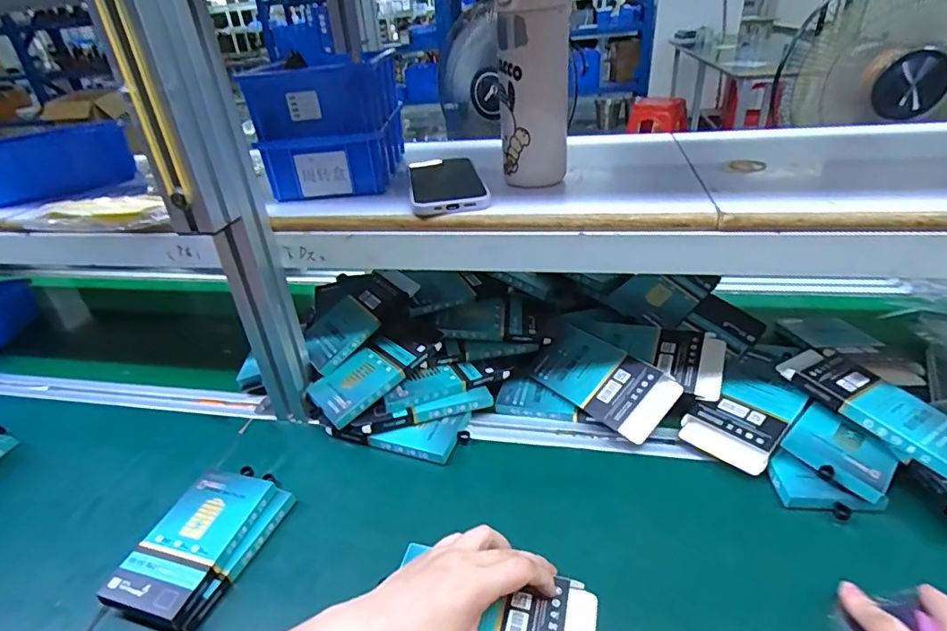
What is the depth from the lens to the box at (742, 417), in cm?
51.9
